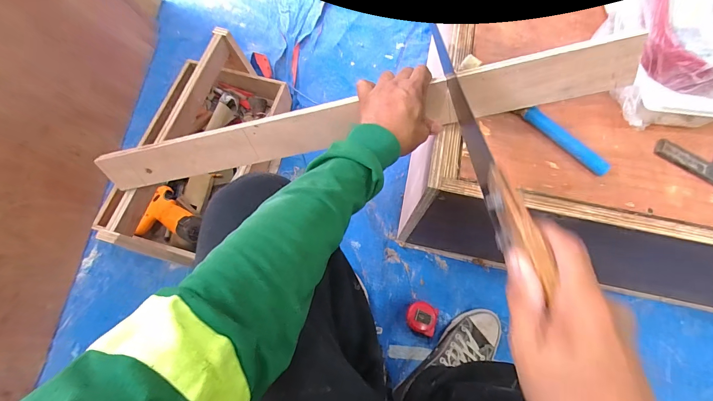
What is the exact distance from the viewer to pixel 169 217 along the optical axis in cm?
66.2

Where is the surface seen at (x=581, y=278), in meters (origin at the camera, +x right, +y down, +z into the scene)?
(0.156, 0.054, 0.227)

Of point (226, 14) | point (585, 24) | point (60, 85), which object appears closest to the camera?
point (585, 24)

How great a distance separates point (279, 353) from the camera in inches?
10.32

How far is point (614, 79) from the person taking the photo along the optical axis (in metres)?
0.431

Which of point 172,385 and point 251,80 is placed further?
point 251,80

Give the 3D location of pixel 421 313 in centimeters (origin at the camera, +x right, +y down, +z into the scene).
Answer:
(13.5, 23.5, 67.9)

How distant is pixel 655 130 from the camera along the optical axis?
49.2 cm

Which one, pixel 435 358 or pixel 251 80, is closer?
pixel 435 358

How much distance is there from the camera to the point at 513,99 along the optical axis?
45.1 centimetres

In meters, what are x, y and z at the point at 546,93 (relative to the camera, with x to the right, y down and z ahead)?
(0.260, -0.146, 0.446)

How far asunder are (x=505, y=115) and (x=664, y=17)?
0.218 meters

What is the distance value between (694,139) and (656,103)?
0.100m

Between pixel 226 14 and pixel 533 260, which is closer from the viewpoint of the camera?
pixel 533 260

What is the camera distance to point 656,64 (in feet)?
1.433

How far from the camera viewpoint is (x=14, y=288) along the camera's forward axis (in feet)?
2.023

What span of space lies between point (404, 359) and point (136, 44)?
3.380ft

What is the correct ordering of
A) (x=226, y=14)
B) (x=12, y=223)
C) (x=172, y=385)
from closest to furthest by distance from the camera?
(x=172, y=385) → (x=12, y=223) → (x=226, y=14)

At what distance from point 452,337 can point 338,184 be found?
49.6 cm

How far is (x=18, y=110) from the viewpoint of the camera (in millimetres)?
606

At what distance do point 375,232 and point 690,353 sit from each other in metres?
0.714

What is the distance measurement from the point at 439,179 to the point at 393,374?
1.422 ft

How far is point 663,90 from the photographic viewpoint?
452 mm
